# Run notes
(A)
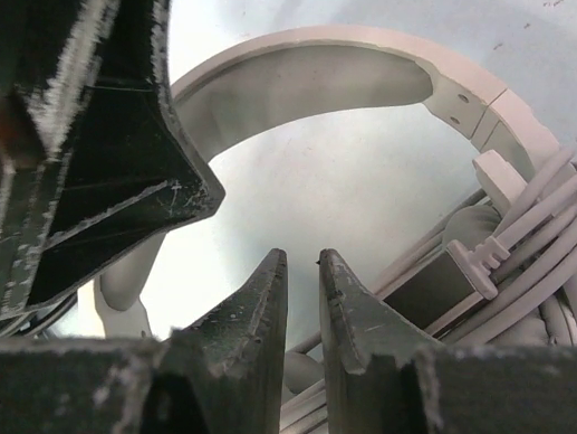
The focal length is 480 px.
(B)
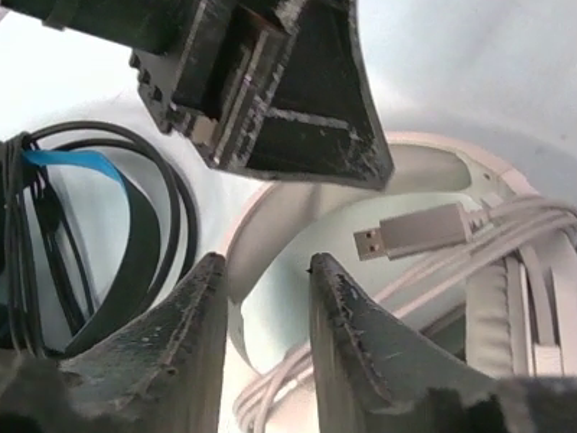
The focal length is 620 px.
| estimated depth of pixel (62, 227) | 45.1 centimetres. |
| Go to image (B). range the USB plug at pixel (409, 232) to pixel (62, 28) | 15.3 centimetres. |
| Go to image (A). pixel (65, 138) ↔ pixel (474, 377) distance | 7.7 centimetres. |
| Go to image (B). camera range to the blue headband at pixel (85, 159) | 41.2 centimetres. |
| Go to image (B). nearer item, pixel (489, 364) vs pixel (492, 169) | Pixel (489, 364). |
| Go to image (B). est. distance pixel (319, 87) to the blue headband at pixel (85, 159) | 24.5 centimetres. |
